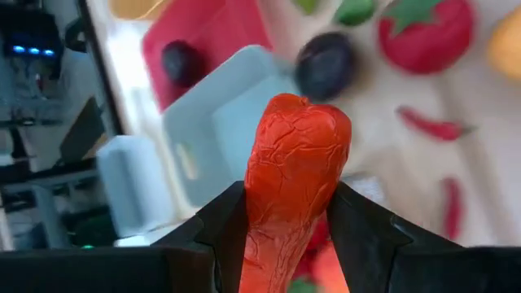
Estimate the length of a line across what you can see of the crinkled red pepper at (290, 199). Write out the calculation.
Real size ≈ 3.0 cm
Endpoints: (244, 187), (326, 209)
Size in the image = √((326 - 244)² + (209 - 187)²) = 85 px
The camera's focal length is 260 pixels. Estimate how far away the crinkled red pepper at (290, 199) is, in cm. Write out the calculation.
Distance from the camera = focal length × real size / size in the image = 260 × 3.0 / 85 = 9.2 cm
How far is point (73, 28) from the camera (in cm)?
61.1
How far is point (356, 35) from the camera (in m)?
0.269
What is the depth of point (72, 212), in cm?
278.6
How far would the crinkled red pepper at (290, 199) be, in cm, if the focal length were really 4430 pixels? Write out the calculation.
Distance from the camera = focal length × real size / size in the image = 4430 × 3.0 / 85 = 156.4 cm
